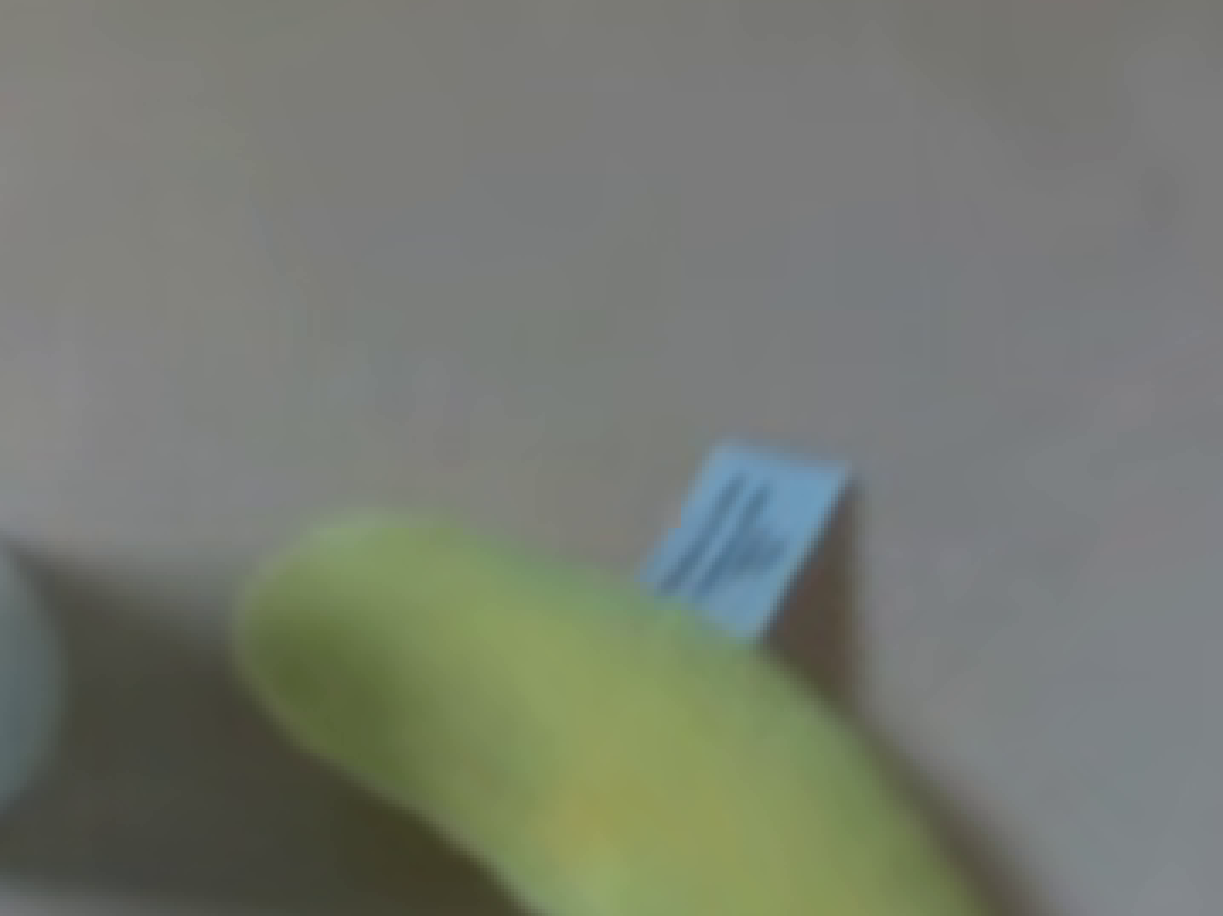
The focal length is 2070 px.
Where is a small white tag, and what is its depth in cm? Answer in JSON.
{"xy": [761, 505], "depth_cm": 30.5}
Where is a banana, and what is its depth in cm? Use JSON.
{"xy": [655, 791], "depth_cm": 25.5}
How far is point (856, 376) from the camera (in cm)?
30.9
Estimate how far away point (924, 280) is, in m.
0.31
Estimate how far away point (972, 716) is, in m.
0.30
